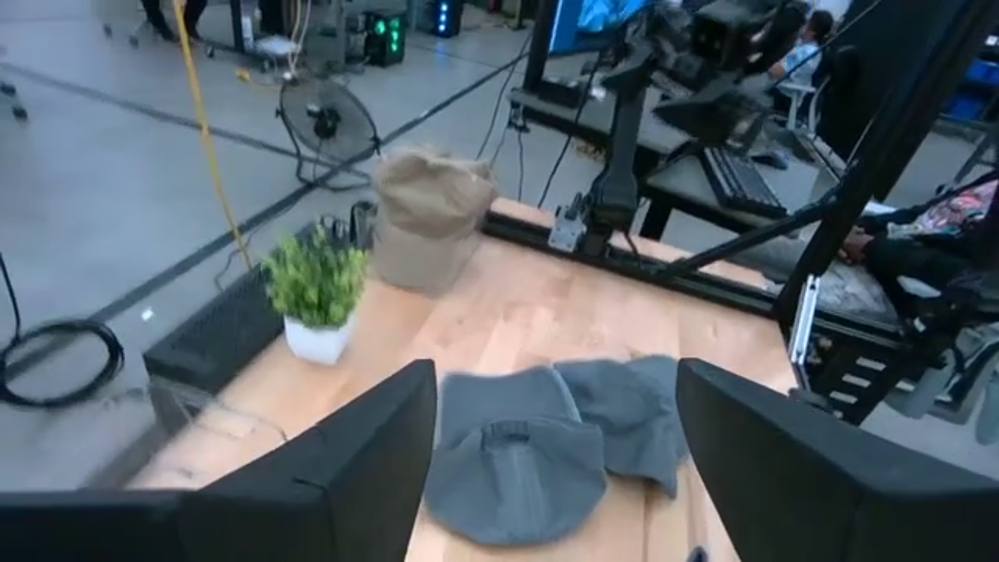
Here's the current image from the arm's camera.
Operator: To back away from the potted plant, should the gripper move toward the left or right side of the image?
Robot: Right
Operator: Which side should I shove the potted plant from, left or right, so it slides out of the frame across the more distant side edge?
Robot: Left
